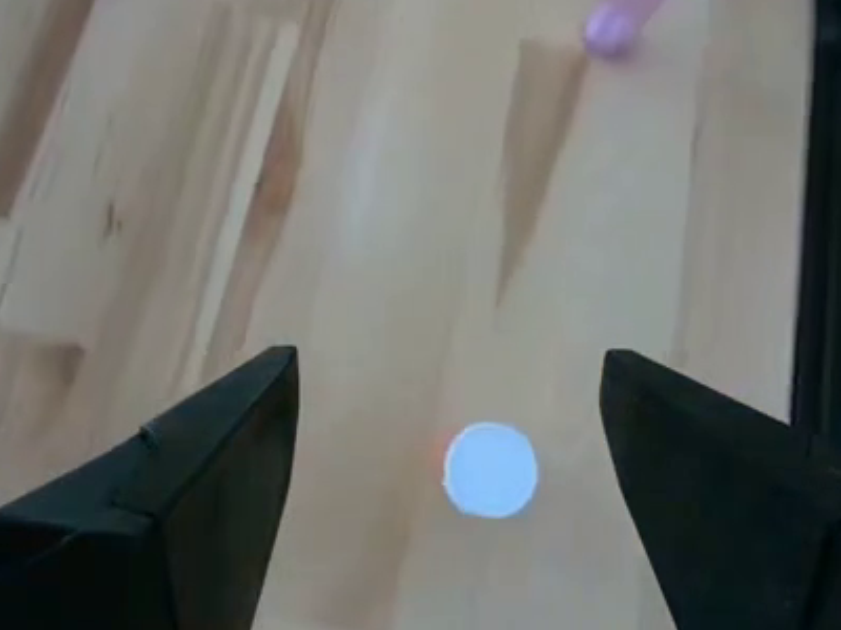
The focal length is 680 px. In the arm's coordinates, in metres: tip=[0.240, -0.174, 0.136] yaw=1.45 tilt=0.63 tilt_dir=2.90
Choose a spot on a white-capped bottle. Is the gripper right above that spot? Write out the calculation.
White-capped bottle: pixel (490, 469)
Spot straight below the gripper: (392, 425)
Gap right in the image ≈ 0.023 m
Gap up in the image ≈ -0.014 m
Image right, in the arm's axes = (cos(yaw), sin(yaw)) = (cos(1.45), sin(1.45)) = (0.121, 0.993)
Image up, in the arm's axes = (-sin(yaw), cos(yaw)) = (-0.993, 0.121)
Move = gap right × image right + gap up × image up = 0.023 × (0.121, 0.993) + (-0.014) × (-0.993, 0.121) = (0.017, 0.021) m
Goal = tip + move = (0.240, -0.174) + (0.017, 0.021) = (0.257, -0.153) m
Distance to move = √(0.017² + 0.021²) = 0.027 m
Lined up (within 0.02 m)? 0.027 ≥ 0.02, so no
